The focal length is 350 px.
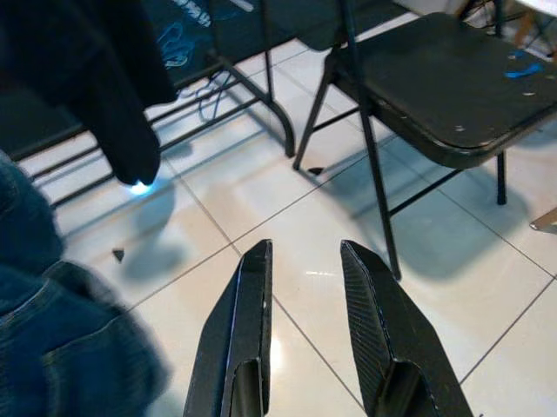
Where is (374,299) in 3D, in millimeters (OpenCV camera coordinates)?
(22, 21, 81)

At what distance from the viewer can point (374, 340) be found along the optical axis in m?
0.076

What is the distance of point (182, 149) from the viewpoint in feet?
3.614

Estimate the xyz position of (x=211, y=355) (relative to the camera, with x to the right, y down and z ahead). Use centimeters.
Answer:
(-1.3, 2.9, 7.1)

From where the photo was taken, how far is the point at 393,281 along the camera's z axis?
87 mm

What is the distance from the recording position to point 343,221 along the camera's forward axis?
0.930m

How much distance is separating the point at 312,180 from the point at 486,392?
621 mm

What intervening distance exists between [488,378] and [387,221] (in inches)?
14.12

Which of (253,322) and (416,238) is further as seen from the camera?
(416,238)

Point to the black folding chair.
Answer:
(434,87)

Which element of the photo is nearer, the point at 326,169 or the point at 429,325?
the point at 429,325

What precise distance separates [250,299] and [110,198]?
1.026 metres

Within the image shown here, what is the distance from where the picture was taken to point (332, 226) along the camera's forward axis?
92.3 centimetres

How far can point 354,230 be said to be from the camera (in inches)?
35.96

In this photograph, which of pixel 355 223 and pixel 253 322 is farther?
pixel 355 223

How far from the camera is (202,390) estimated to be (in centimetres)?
6.5

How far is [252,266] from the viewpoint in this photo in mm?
93

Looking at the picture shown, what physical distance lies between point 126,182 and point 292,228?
411 mm
